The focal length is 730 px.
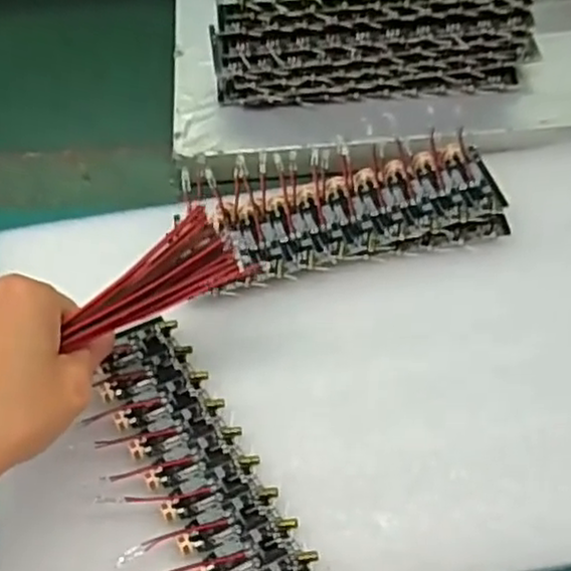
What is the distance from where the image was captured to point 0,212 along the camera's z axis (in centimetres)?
40.8

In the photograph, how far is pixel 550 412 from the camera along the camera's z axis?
32.3 cm

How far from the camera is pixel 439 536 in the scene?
0.287m

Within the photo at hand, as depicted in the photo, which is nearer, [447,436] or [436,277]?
[447,436]

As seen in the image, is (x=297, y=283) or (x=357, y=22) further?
(x=357, y=22)

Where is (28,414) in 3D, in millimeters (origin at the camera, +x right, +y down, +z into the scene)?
(-87, 43, 236)

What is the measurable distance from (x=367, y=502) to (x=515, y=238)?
6.23 inches

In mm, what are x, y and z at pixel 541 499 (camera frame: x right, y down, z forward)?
(105, 89, 298)

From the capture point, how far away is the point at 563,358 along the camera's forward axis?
1.116ft

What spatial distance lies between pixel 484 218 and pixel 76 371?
0.217m

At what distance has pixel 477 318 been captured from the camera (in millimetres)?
353

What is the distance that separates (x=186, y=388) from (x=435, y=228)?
147mm

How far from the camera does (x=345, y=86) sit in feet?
1.377

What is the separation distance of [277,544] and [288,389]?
0.237ft

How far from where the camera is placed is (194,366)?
33.0 cm

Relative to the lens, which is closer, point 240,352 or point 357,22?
point 240,352

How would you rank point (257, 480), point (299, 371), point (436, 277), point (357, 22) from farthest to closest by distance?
point (357, 22)
point (436, 277)
point (299, 371)
point (257, 480)

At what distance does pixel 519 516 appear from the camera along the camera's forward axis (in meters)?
0.292

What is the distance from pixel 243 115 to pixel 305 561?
25.3cm

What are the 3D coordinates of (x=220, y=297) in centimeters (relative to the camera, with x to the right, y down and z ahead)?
(-3.1, 0.6, 34.9)

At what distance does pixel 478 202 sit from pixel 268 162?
10.7 cm

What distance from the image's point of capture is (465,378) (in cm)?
33.5

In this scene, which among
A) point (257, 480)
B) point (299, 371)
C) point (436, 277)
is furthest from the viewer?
point (436, 277)
